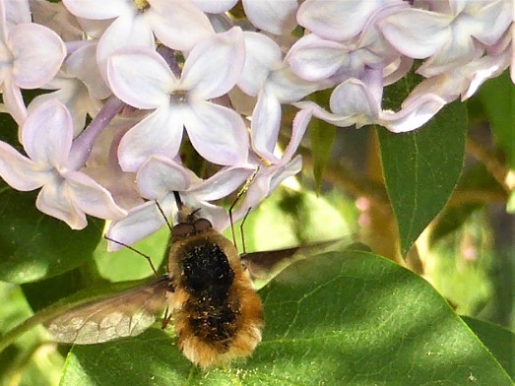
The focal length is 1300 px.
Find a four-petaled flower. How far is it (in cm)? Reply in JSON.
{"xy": [181, 101], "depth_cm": 10.4}
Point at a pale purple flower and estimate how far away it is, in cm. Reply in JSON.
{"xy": [369, 105], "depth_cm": 10.5}
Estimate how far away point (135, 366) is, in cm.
12.3
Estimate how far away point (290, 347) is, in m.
0.12
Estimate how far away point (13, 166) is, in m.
0.11
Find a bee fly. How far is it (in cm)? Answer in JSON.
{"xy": [187, 297], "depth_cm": 11.5}
